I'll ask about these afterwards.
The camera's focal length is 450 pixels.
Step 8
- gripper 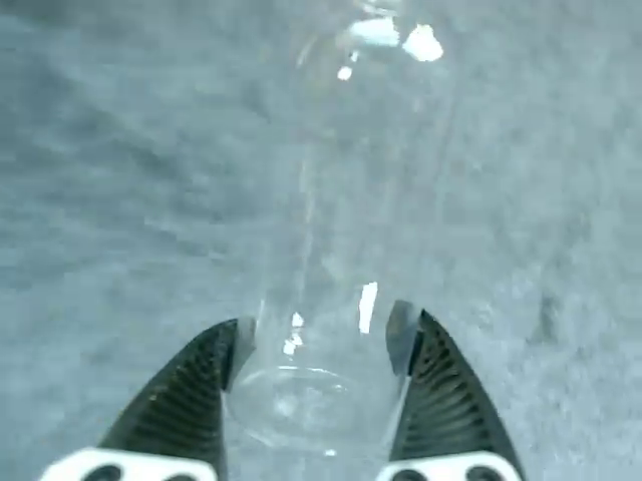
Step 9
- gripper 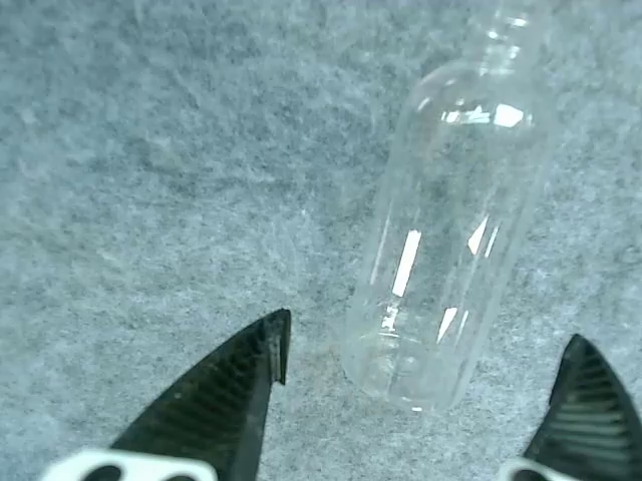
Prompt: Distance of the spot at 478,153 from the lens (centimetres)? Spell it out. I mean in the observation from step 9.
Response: fourteen centimetres

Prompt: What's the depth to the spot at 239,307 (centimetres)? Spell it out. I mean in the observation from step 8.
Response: nineteen centimetres

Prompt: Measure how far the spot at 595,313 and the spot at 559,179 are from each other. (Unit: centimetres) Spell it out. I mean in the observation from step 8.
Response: seven centimetres

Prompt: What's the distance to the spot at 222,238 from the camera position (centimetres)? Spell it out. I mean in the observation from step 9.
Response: fifteen centimetres

